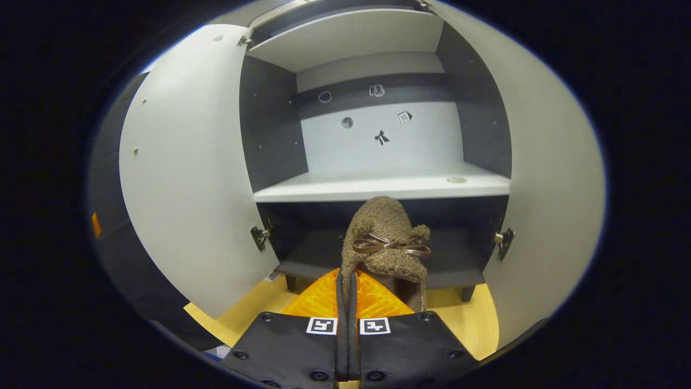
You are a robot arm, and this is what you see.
Guess how far pixel (211, 186) is from the lens. Use cm. No need to be exact.

23 cm

camera to pixel (467, 156) distance pls
Use cm. No need to be exact.

38 cm

What distance separates pixel (359, 156) from the camera, in cm? No need to be exact.

51 cm

Looking at this photo, what's the depth of pixel (427, 118), in cm? No need to be exact.

40 cm

Of pixel (241, 153) and pixel (238, 279), which is a longer way from the camera?

pixel (241, 153)

please estimate depth for pixel (344, 287)
Use cm. No need to be exact.

11 cm

Please estimate how far pixel (344, 287) lies from pixel (238, 279). Use cm. No need to be exact.

27 cm

